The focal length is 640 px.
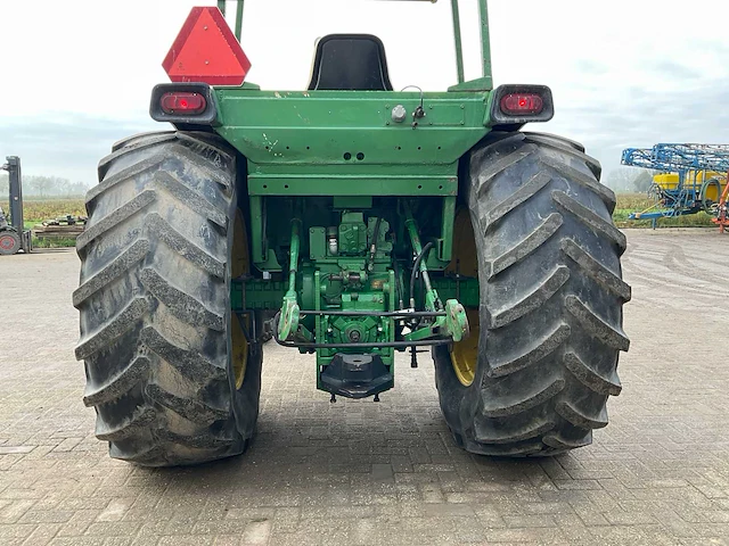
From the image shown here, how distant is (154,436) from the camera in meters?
2.93

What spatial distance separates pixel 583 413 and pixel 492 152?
4.48ft

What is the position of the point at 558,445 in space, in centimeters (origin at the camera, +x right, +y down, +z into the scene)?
(97, 86, 317)

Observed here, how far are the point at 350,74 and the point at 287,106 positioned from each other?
1.23m

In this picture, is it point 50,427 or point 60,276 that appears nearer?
point 50,427

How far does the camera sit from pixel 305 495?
3252 millimetres

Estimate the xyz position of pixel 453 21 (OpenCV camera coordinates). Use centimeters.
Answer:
(66, -188, 473)

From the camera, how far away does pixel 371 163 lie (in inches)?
128

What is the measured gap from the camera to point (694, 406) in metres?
4.80

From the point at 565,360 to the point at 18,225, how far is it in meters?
19.5

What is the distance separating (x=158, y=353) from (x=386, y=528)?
4.25 ft

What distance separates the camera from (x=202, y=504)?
3.14 m

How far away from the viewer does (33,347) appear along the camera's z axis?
22.5 feet

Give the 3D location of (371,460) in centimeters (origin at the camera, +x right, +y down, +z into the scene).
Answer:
(4, 110, 371)

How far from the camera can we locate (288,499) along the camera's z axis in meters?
3.20

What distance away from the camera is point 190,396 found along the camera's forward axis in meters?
2.81

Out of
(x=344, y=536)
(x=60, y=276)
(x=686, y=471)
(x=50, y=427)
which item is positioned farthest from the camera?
(x=60, y=276)

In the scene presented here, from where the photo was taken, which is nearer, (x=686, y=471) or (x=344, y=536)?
(x=344, y=536)

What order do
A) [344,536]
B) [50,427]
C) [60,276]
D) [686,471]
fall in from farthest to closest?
1. [60,276]
2. [50,427]
3. [686,471]
4. [344,536]

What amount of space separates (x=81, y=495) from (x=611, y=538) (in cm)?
259

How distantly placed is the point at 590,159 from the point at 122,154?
7.92ft

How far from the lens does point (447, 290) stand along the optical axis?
4.04m

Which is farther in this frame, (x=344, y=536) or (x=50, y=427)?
(x=50, y=427)
